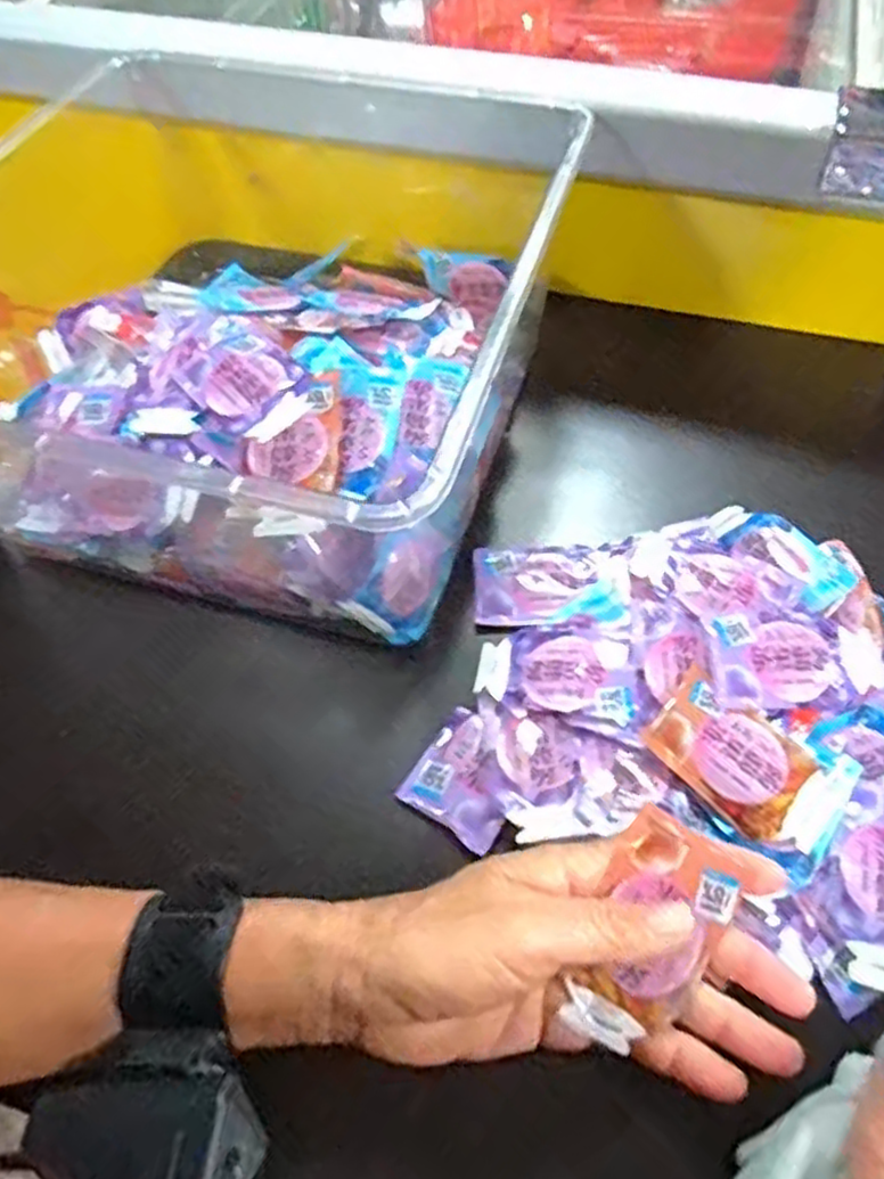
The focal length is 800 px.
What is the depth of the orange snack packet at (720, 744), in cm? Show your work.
Endpoints: (661, 708), (791, 807)
Real size ~ 7.0 cm
Size in pixels = sqrt((791 - 661)**2 + (807 - 708)**2) = 163 px
Depth = focal length * real size / size in pixels = 800 * 7.0 / 163 = 34.4 cm
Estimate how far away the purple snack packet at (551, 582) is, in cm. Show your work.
Endpoints: (474, 591), (626, 582)
Real size ~ 7.9 cm
Size in pixels = sqrt((626 - 474)**2 + (591 - 582)**2) = 152 px
Depth = focal length * real size / size in pixels = 800 * 7.9 / 152 = 41.6 cm
